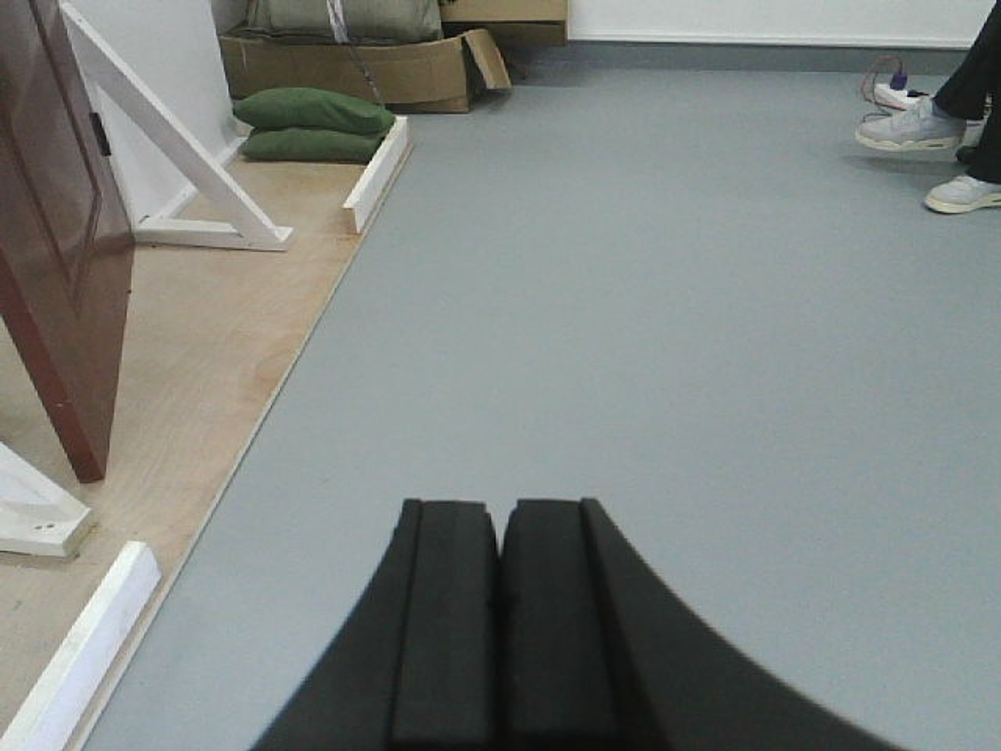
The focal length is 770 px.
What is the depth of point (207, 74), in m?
2.306
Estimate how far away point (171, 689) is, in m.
1.036
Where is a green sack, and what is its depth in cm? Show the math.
Pixel: (272, 108)
Opposite edges: (235, 105), (391, 114)
Apparent size = sqrt((391 - 235)^2 + (114 - 105)^2) = 156 px
Actual size: about 47.4 cm
Depth = focal length * actual size / apparent size = 770 * 47.4 / 156 = 234.0 cm
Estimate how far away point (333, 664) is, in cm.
10.0
